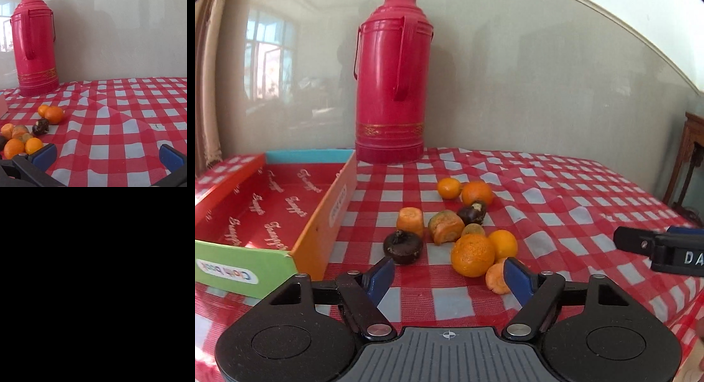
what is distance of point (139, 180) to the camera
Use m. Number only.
0.177

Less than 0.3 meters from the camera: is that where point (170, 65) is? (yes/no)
No.

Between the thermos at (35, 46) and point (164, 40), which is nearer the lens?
thermos at (35, 46)

